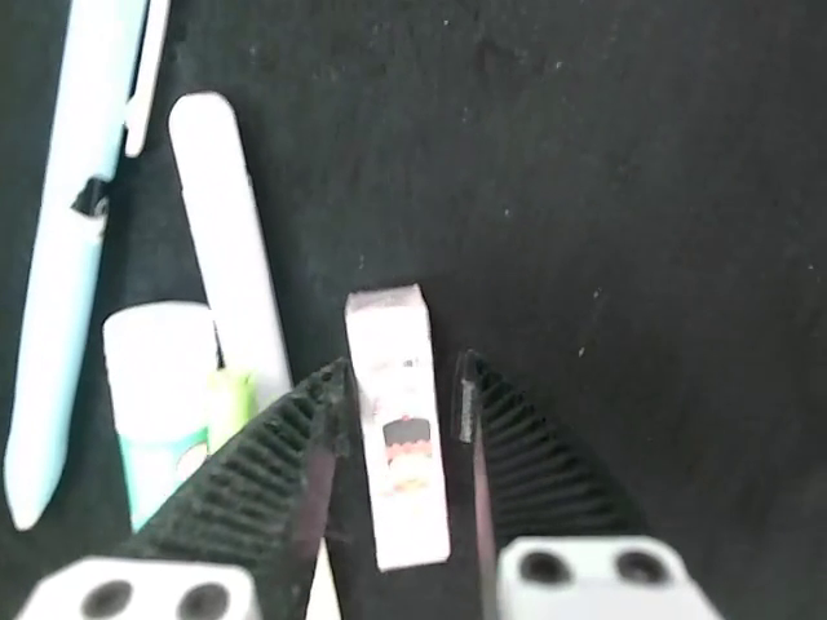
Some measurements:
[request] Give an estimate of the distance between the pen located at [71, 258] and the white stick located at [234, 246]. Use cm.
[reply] 3.4
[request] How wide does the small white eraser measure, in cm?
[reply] 1.6
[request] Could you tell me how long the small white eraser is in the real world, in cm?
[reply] 6.3
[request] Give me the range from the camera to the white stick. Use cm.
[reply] 12.0
